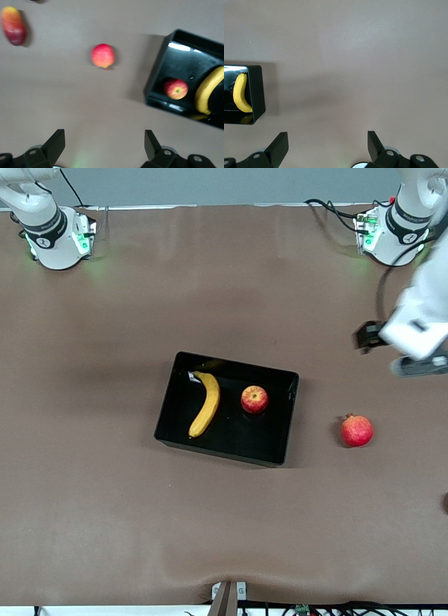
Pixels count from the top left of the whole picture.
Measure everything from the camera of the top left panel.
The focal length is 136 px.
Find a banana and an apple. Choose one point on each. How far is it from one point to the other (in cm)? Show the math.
Banana: at (208, 91), depth ≈ 46.8 cm
Apple: at (177, 88), depth ≈ 44.5 cm
Difference across the image ≈ 12.2 cm
Depth difference = 46.8 − 44.5 = 2.3 cm
Distance = √(difference across the image² + depth difference²) = √(12.2² + 2.3²) = 12.4 cm
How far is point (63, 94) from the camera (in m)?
0.545
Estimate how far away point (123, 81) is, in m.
0.519
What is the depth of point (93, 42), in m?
0.485
